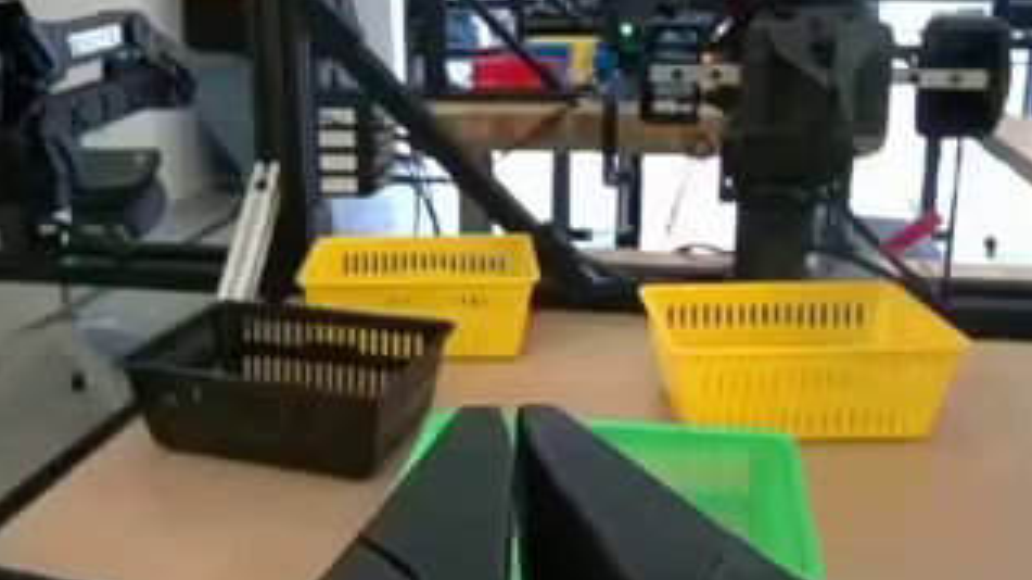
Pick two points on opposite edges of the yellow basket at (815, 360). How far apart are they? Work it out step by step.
Actual span ≈ 15.6 cm
Edges: (659, 361), (958, 361)
Apparent span = 958 − 659 = 299 px
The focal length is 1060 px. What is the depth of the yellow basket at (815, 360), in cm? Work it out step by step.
Depth = focal length × actual span ÷ apparent span = 1060 × 15.6 ÷ 299 = 55.3 cm
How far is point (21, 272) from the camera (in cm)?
97.7
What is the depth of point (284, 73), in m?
0.817
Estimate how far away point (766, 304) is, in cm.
67.9
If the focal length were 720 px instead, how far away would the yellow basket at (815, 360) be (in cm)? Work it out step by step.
Depth = focal length × actual span ÷ apparent span = 720 × 15.6 ÷ 299 = 37.6 cm
